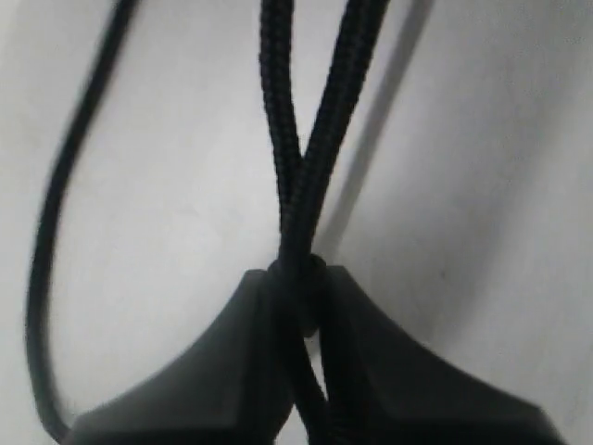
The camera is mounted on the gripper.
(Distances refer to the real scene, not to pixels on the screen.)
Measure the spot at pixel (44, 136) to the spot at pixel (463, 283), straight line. The distance is about 186 millimetres.
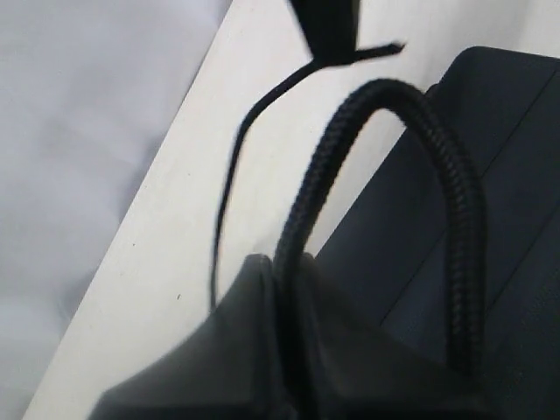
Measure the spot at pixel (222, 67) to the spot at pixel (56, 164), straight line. The distance is about 231 millimetres.
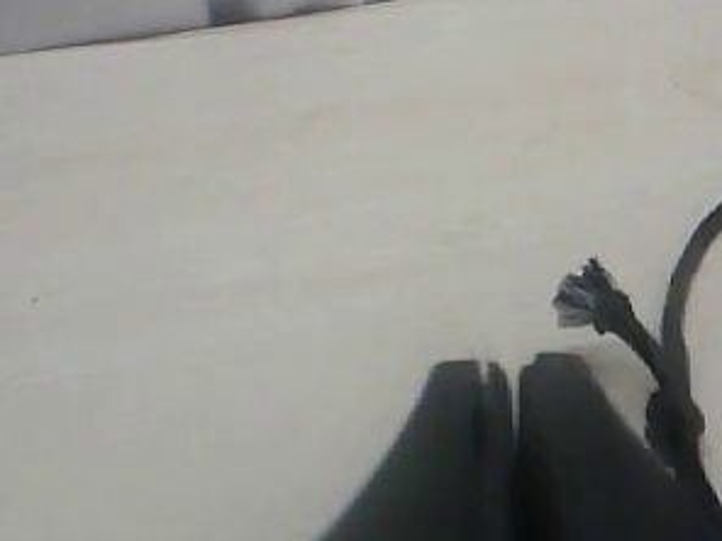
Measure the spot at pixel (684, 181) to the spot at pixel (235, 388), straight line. The distance is about 203 millimetres.
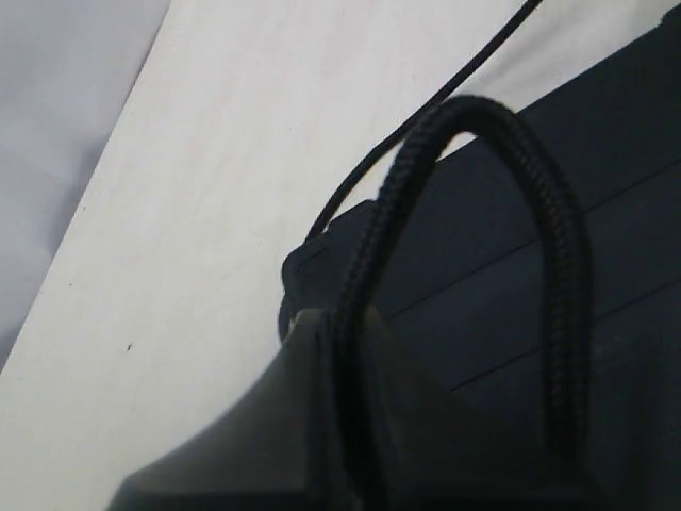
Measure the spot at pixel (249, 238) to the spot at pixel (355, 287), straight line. The distance is about 274 millimetres.
